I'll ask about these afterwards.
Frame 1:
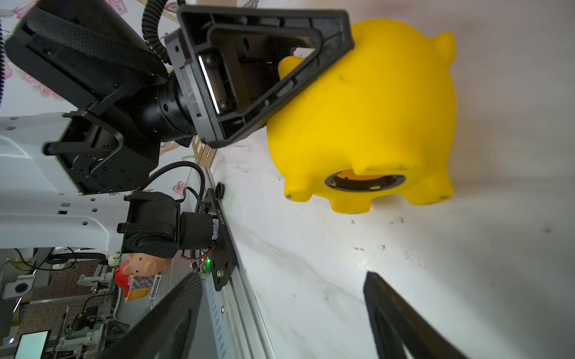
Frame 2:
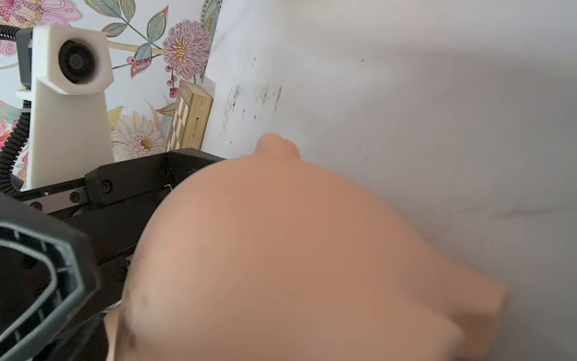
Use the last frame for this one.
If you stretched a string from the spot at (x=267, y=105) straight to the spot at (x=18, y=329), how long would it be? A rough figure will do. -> 20 centimeters.
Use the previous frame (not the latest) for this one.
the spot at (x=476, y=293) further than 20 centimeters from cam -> No.
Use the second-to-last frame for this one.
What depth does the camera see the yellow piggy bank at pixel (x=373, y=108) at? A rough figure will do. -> 8 centimeters.
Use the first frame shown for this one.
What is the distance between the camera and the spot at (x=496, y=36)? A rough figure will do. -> 12 centimeters.
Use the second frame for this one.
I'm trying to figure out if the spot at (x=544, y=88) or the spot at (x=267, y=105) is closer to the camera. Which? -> The spot at (x=544, y=88).
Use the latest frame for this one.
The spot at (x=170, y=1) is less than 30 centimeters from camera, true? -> No.
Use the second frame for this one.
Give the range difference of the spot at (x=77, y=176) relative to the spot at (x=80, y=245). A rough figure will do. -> 7 centimeters.
